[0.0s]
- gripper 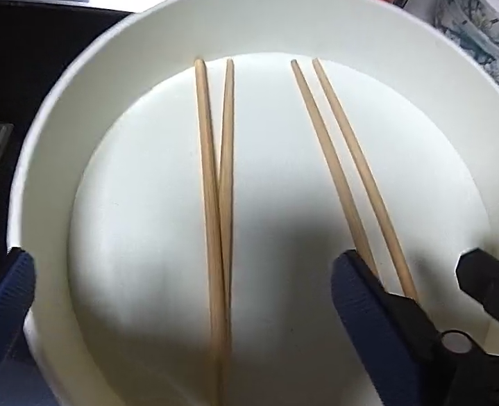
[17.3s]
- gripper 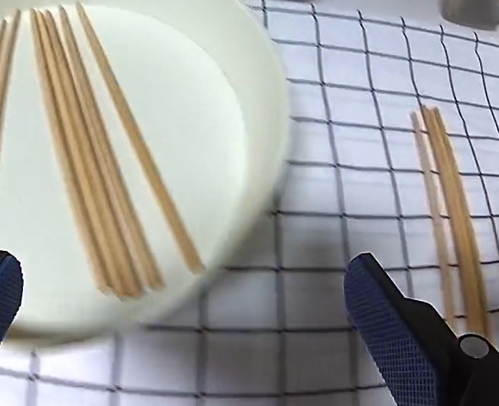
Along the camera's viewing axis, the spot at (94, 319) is 21.0 centimetres out.
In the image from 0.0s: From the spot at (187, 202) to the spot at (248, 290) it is 5.8 centimetres.
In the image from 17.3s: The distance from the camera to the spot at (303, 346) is 24.8 centimetres.
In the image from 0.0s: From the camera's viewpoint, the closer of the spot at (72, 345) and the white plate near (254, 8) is the spot at (72, 345).
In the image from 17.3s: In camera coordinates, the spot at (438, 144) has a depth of 33.6 centimetres.
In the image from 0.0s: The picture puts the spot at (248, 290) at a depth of 21.7 centimetres.
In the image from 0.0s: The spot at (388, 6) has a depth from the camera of 24.6 centimetres.
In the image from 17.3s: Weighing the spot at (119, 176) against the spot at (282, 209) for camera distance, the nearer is the spot at (119, 176).
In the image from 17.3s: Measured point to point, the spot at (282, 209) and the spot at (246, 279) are 5.4 centimetres apart.
